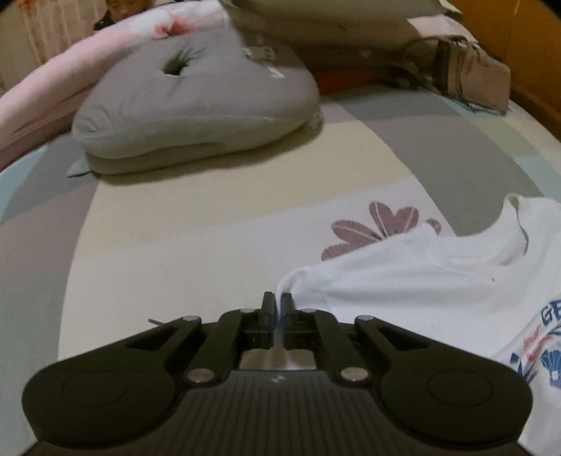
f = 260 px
Let me know the depth of the spot at (x=448, y=138).
A. 29.6 centimeters
B. 14.7 centimeters
Answer: A. 29.6 centimeters
Judge whether the spot at (x=427, y=158) lies more than 60 centimeters away from the camera.
A. Yes
B. No
Answer: B. No
Which is closest to the camera between the spot at (x=212, y=103) and the spot at (x=284, y=45)?
A. the spot at (x=284, y=45)
B. the spot at (x=212, y=103)
Answer: B. the spot at (x=212, y=103)
More than 80 centimeters between the camera and the spot at (x=461, y=116)?
A. Yes
B. No
Answer: B. No
Say the depth of the spot at (x=315, y=325).
A. 17.0 centimeters
B. 29.7 centimeters
C. 9.7 centimeters
Answer: C. 9.7 centimeters
The spot at (x=461, y=116) to the spot at (x=323, y=106), how far?
A. 13.1 centimeters
B. 26.4 centimeters
Answer: B. 26.4 centimeters
Estimate depth: the spot at (x=323, y=106).
A. 61.8 centimeters
B. 34.6 centimeters
Answer: B. 34.6 centimeters
